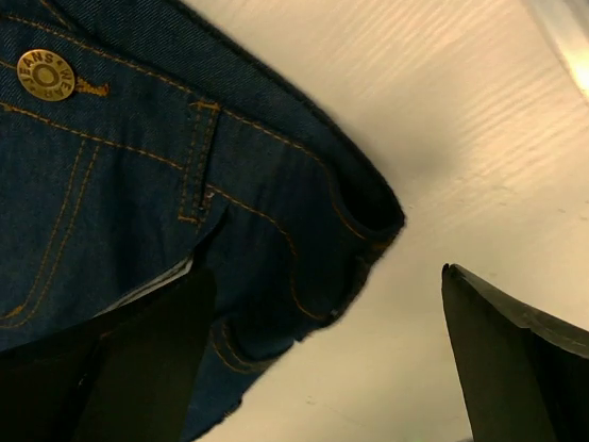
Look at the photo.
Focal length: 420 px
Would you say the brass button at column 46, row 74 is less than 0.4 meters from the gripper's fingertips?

Yep

